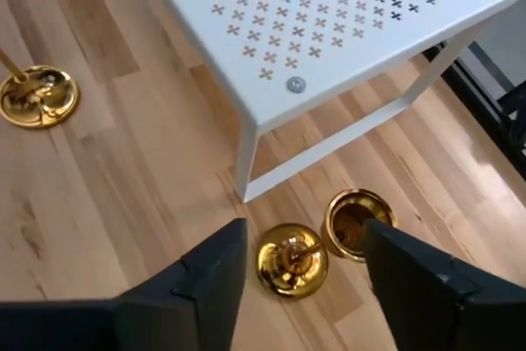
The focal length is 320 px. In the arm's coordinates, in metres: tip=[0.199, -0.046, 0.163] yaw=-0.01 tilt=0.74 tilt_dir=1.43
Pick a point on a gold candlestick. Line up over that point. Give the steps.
Gold candlestick: pixel (37, 97)
Going straight down, the gripper lands at: (269, 271)
Gap right in the image: about -0.217 m
Gap up in the image: about 0.148 m
Image right, in the arm's axes = (cos(yaw), sin(yaw)) = (cos(-0.01), sin(-0.01)) = (1.000, -0.010)
Image up, in the arm's axes = (-sin(yaw), cos(yaw)) = (0.010, 1.000)
Move = gap right * image right + gap up * image up = -0.217 * (1.000, -0.010) + 0.148 * (0.010, 1.000) = (-0.216, 0.150) m
Goal = tip + move = (0.199, -0.046) + (-0.216, 0.150) = (-0.017, 0.104) m
Distance to move = sqrt((-0.216)^2 + 0.150^2) = 0.263 m
Lined up already (within 0.02 m)? 0.263 >= 0.02, so no
